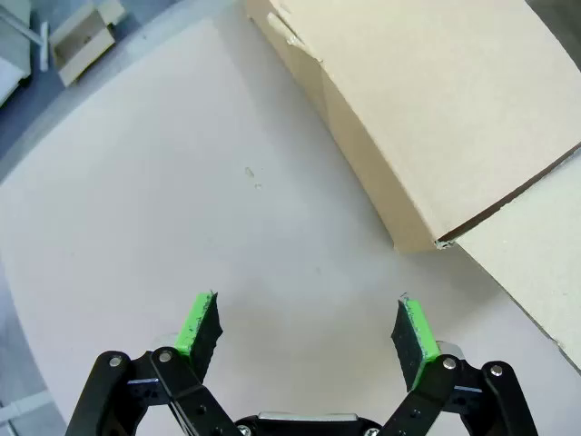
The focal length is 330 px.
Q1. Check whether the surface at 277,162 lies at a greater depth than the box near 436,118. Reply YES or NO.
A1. YES

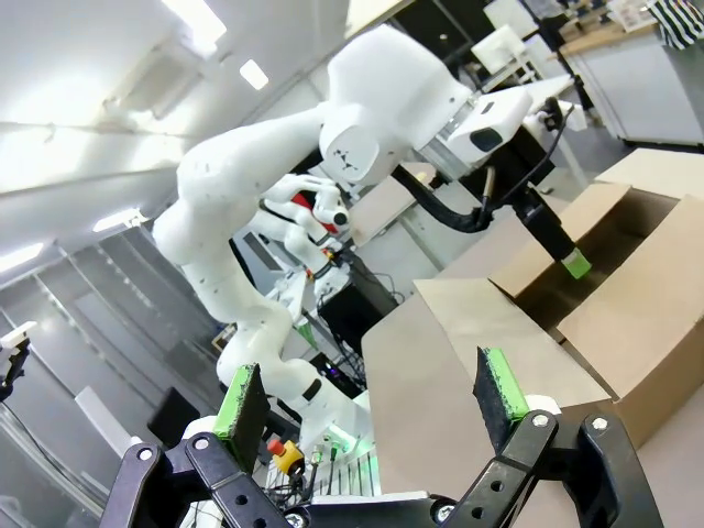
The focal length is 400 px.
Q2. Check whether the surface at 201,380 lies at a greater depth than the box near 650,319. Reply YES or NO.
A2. YES

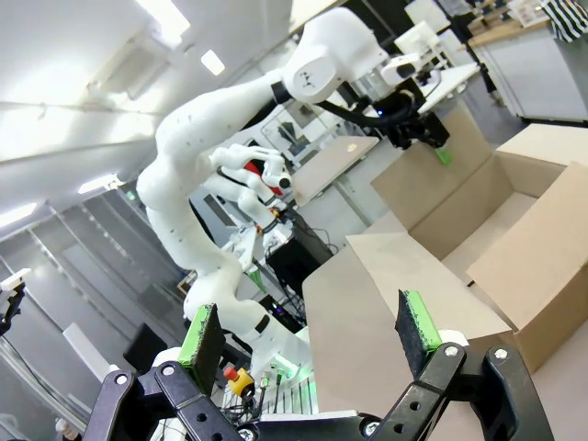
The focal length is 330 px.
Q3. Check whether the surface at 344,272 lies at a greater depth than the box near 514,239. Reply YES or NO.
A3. YES

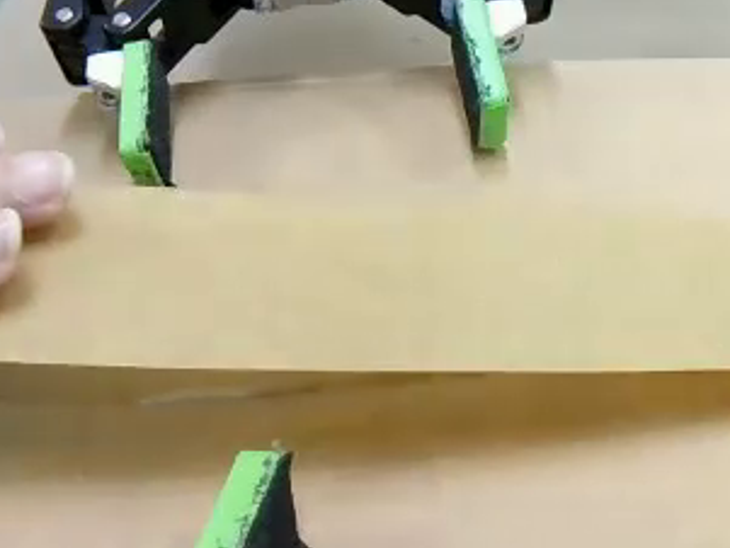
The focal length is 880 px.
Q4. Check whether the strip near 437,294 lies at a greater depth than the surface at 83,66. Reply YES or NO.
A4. NO

